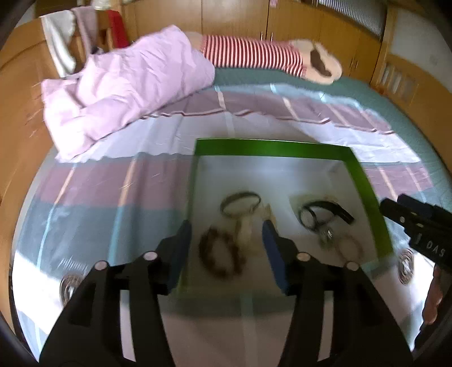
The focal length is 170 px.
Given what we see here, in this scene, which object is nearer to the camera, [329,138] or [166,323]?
[166,323]

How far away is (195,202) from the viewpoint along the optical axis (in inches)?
10.45

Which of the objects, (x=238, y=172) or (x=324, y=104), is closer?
(x=238, y=172)

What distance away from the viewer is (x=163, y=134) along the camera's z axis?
373 millimetres

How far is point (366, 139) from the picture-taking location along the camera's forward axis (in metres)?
0.411

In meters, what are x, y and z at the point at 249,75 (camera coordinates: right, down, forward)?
(0.099, -0.447, 0.650)

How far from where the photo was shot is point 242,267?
20.7cm

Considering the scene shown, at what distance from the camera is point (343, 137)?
1.316 feet

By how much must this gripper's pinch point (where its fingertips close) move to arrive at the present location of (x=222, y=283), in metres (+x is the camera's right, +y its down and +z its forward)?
(-0.005, 0.098, 0.064)

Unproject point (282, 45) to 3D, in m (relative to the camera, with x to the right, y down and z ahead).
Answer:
(0.302, -0.717, 0.686)

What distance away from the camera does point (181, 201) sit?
0.879ft

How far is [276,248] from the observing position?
8.6 centimetres

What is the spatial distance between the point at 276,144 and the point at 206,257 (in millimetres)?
193

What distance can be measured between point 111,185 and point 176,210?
5.88 inches

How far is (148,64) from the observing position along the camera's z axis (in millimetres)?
378

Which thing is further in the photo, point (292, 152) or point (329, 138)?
point (329, 138)

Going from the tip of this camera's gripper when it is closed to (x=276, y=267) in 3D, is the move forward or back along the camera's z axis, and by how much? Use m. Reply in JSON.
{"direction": "back", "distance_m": 0.050}

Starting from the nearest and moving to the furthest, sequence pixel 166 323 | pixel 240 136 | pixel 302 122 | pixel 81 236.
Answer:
pixel 166 323 < pixel 81 236 < pixel 240 136 < pixel 302 122

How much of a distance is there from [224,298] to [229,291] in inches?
0.48

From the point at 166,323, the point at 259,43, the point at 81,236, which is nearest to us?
the point at 166,323

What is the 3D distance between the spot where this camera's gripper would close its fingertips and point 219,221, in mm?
121

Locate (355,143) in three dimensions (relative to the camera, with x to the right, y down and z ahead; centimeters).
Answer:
(36.9, -10.2, 38.8)

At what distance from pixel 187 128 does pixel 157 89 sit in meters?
0.150

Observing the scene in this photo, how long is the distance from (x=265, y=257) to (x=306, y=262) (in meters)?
0.163

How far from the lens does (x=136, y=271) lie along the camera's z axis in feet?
0.206

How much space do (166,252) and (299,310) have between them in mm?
68

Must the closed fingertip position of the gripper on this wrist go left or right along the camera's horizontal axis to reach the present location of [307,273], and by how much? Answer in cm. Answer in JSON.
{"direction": "right", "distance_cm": 3.6}
